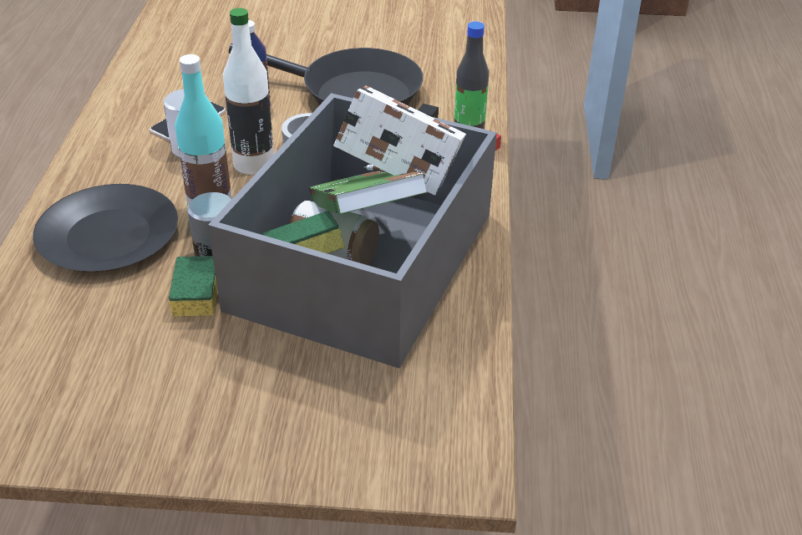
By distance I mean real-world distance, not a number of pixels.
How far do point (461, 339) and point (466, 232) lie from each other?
201 millimetres

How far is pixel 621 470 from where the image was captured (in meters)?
2.279

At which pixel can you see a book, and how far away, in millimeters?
(366,191), 1448 millimeters

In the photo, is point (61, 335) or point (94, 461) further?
point (61, 335)

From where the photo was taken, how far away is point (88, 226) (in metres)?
1.675

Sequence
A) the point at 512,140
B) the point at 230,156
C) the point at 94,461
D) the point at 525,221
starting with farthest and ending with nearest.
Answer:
the point at 512,140
the point at 525,221
the point at 230,156
the point at 94,461

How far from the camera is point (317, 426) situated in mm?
1353

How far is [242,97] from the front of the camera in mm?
1697

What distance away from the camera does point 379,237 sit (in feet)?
5.454

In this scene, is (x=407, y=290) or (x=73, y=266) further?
(x=73, y=266)

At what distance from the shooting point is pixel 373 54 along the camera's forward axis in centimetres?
207.7

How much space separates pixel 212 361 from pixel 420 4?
1.214m

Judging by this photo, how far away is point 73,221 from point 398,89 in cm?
71.5

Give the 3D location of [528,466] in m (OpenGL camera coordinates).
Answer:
(0.295, -0.459, -2.285)

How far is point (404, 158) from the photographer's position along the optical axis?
59.62 inches

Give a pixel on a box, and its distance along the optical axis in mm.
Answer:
(398, 138), 1507 mm

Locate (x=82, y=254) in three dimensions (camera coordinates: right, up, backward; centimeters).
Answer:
(-52.2, 2.1, -161.8)

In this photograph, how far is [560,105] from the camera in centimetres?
349.4

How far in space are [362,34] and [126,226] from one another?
0.801m
